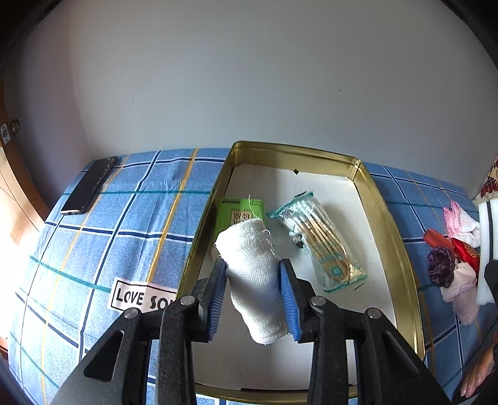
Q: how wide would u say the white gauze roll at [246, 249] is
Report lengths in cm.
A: 3.0
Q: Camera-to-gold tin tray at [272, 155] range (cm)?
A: 27.4
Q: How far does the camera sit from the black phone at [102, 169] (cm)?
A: 28.9
